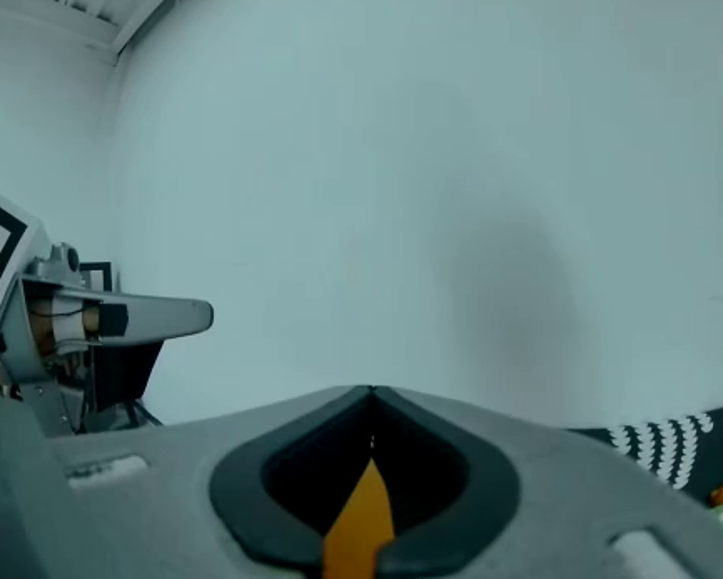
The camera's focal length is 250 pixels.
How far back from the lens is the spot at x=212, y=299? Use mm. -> 780 millimetres
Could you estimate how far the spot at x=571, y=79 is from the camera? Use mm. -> 308 millimetres
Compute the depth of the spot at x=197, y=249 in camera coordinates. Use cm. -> 78.8 centimetres
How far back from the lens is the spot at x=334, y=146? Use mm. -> 541 millimetres
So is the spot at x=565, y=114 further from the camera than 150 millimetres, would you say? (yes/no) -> yes
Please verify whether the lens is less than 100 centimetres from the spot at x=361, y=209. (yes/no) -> yes
